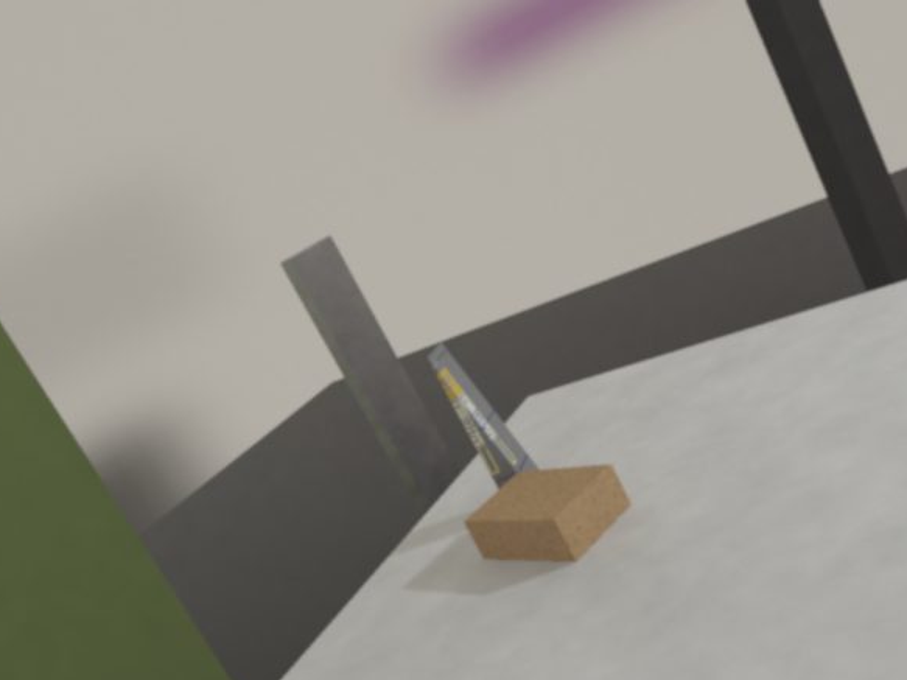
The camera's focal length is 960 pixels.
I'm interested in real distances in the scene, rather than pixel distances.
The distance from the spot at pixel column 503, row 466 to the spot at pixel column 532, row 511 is 4.5 inches.
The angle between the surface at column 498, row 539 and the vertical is 0°.
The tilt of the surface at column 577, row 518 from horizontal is 90°.
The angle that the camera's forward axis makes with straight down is 80°.
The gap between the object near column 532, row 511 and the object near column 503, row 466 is 0.2 inches.
